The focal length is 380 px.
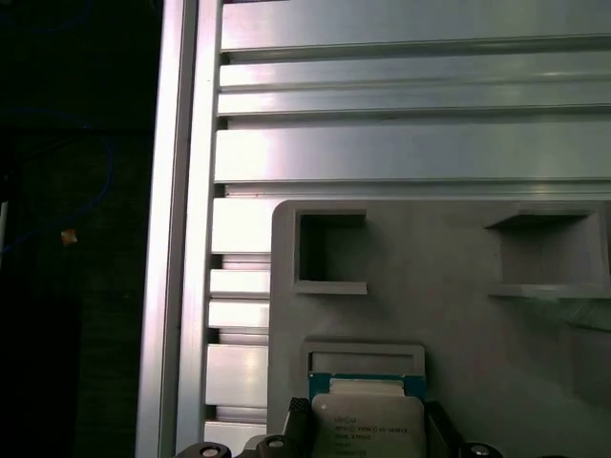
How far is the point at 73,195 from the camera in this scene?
1.125 m

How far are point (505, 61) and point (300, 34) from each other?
11.5cm

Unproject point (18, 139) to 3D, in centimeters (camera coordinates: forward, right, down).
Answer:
(112.6, -86.6, -28.3)

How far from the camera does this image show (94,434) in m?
1.026

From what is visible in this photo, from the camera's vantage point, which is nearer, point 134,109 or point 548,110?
point 548,110

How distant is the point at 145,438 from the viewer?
19.7 cm

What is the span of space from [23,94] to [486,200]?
1.456 meters

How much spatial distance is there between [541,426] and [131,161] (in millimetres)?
1175

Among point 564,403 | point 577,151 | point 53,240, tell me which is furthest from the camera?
point 53,240

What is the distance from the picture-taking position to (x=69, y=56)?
1179mm

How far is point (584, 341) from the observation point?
6.48 inches

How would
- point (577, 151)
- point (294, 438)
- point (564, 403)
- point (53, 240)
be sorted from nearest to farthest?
point (294, 438) < point (564, 403) < point (577, 151) < point (53, 240)

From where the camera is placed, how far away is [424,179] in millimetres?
200

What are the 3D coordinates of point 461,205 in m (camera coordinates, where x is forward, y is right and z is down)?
(0.190, 0.079, -0.014)

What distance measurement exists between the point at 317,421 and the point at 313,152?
0.447ft

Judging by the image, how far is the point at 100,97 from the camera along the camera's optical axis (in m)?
1.149

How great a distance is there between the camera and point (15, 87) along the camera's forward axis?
1.184 metres

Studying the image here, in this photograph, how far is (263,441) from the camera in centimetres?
11.0

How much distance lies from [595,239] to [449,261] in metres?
0.060

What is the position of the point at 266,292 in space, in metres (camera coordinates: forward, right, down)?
(0.201, -0.021, 0.031)

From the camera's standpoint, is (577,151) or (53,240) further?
(53,240)

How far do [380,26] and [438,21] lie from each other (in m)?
0.032

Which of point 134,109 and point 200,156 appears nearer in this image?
point 200,156
